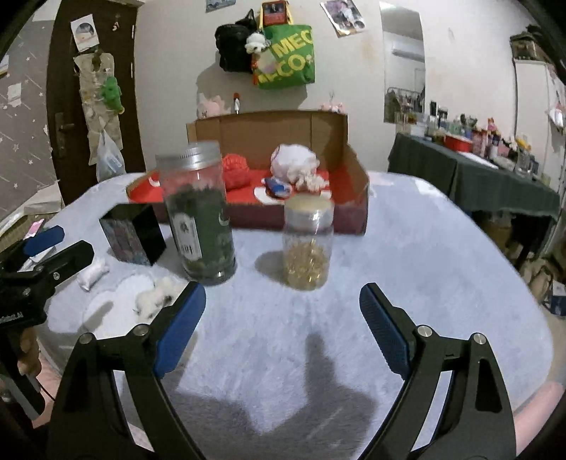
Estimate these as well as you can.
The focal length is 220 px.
Prompt: Which of these is closer to the viewer: the point at (294, 150) or the point at (273, 103)?
Response: Of the point at (294, 150) and the point at (273, 103), the camera is closer to the point at (294, 150).

Prompt: Which one is closer up, the point at (134, 210) or the point at (117, 103)?
Response: When the point at (134, 210) and the point at (117, 103) are compared by distance to the camera, the closer is the point at (134, 210).

Prompt: Which object, the point at (332, 384) or the point at (371, 138), has more distance to the camera?
Response: For the point at (332, 384) versus the point at (371, 138), the deeper object is the point at (371, 138).

